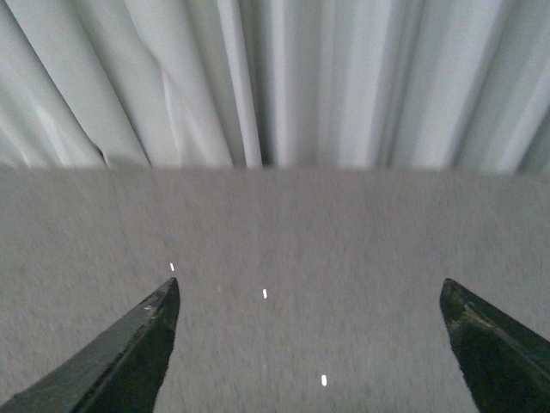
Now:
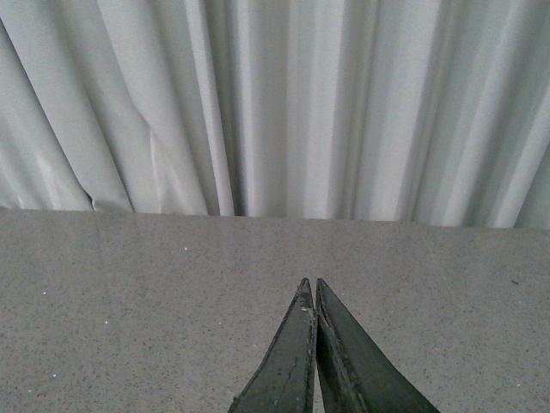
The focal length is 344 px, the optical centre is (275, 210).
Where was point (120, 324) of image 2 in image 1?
hidden
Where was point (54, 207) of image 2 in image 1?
[63, 165]
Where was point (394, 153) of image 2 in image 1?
[450, 90]
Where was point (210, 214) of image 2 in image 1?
[236, 167]
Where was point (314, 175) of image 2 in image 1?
[353, 119]
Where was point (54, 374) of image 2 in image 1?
hidden
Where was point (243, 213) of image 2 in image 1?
[272, 166]
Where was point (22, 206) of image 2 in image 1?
[29, 165]
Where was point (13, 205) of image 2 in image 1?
[19, 164]
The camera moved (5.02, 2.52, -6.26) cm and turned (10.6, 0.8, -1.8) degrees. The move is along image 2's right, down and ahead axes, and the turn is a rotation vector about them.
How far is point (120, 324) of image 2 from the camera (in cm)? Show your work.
Match in image 1: hidden, so can't triangulate
Estimated depth ≈ 44.6 cm
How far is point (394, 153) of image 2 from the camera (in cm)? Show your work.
Match in image 1: (450, 90)
Lens distortion: small
Corrected for the turn = (450, 90) rotated by (-10.6, -0.8, 1.8) degrees = (439, 163)
Disparity in x = 439 - 394 = 45 px
Pixels from centre = 439 - 275 = 164 px
Depth = (focal length * move right - pixels from centre * move ahead) / disparity = (344 * 5.02 - 164 * (-6.26)) / 45 = (1726.88 - (-1026.64)) / 45 = 2753.52 / 45 = 61.2 cm
